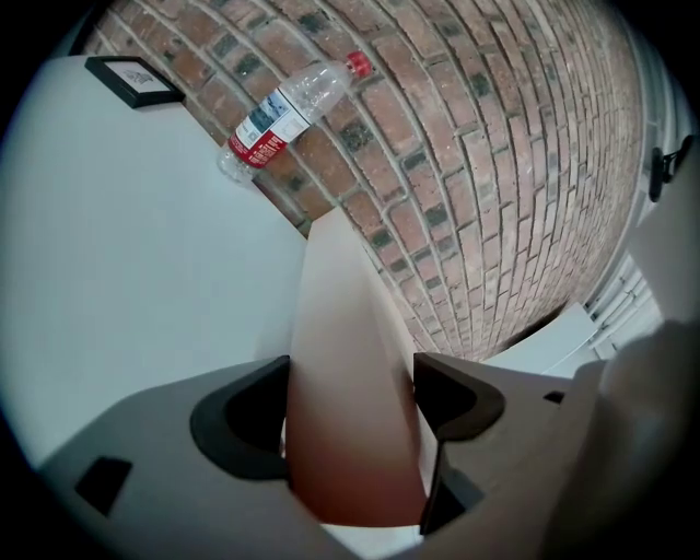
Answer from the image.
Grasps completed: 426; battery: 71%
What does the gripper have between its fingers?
A long, pale, flat-sided object
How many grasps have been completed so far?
So far, 426 grasps have been completed.
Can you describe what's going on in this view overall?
A gripper with black-edged fingers is around a long, pale, tapered object that looks pinkish-brown toward the near end. Beyond it is a white surface with a clear plastic bottle and a small black-framed item on it. A brick wall fills much of the background.
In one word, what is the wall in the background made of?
Brick
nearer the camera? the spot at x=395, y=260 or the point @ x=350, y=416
the point @ x=350, y=416
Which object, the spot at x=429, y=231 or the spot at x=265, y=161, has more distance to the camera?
the spot at x=429, y=231
